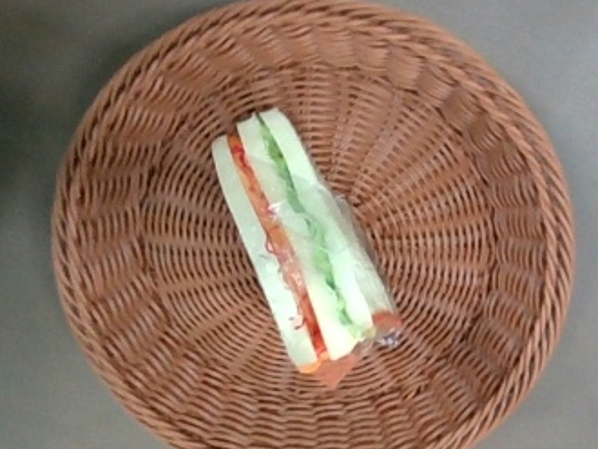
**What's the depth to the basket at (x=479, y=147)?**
Measured from the camera, the basket at (x=479, y=147) is 39.7 cm away.

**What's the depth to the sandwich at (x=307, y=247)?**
Measured from the camera, the sandwich at (x=307, y=247) is 34.8 cm away.

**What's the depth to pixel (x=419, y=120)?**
Measured from the camera, pixel (x=419, y=120) is 40.6 cm away.

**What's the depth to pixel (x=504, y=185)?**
Measured from the camera, pixel (x=504, y=185) is 39.4 cm away.

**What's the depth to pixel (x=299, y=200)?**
Measured from the camera, pixel (x=299, y=200) is 36.5 cm away.

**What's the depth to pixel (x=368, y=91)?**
Measured from the camera, pixel (x=368, y=91) is 40.5 cm away.

